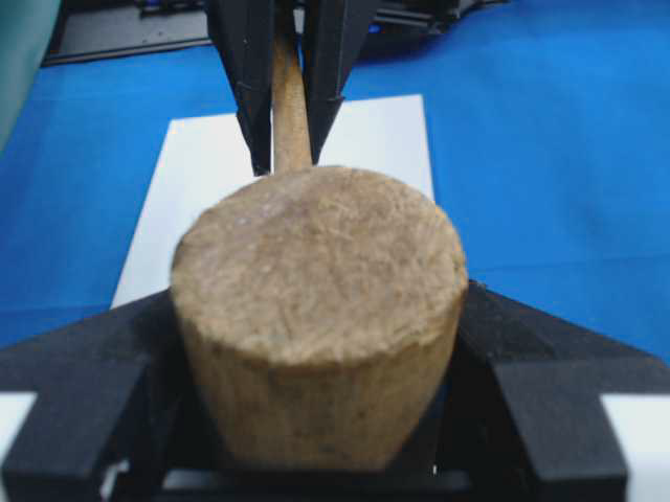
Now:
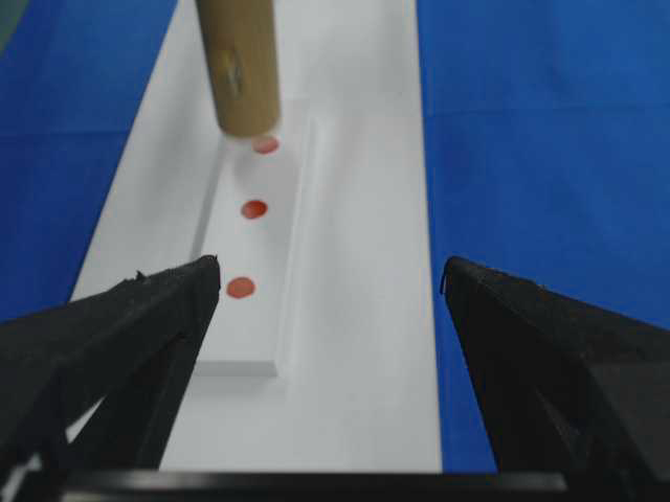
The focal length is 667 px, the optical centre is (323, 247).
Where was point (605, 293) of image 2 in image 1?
out of view
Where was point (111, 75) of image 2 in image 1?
[97, 218]
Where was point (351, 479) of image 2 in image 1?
on the gripper
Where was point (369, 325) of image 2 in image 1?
out of view
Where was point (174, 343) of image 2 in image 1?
on the gripper
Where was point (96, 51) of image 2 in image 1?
[81, 189]
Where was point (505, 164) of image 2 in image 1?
hidden
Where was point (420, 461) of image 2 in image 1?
out of view
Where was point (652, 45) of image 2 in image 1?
out of view
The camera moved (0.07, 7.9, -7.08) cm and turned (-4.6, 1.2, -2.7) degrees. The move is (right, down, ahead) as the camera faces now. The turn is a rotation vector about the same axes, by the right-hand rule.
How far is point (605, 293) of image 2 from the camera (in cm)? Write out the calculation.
Match in image 1: out of view, so can't triangulate
Depth by eye ≈ 39.6 cm
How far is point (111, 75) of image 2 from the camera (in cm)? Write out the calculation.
Match in image 1: (97, 218)
Lens distortion: small
Without the rotation = (97, 218) rotated by (4.6, -1.2, 2.7) degrees = (82, 153)
Parallax in y = 153 - 75 = 78 px
Pixels from centre = 153 - 247 = -94 px
Depth = (focal length · move down - pixels from centre · move ahead) / parallax = (667 · 7.9 - (-94) · (-7.08)) / 78 = (5269.3 - 665.52) / 78 = 4603.78 / 78 = 59.0 cm
